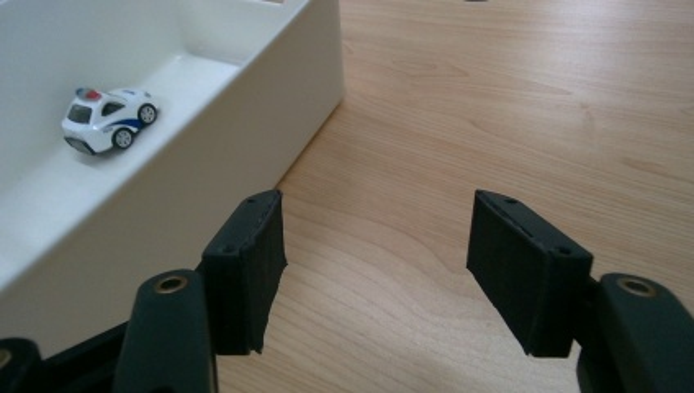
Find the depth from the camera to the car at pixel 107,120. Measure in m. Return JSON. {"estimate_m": 0.247}
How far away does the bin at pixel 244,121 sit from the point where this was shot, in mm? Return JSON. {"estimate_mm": 165}
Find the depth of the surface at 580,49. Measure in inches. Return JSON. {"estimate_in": 10.7}
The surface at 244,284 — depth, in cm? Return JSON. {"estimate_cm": 6.9}
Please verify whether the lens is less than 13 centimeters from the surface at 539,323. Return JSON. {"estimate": true}
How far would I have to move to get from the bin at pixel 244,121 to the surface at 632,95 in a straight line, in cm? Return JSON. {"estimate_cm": 25.5}
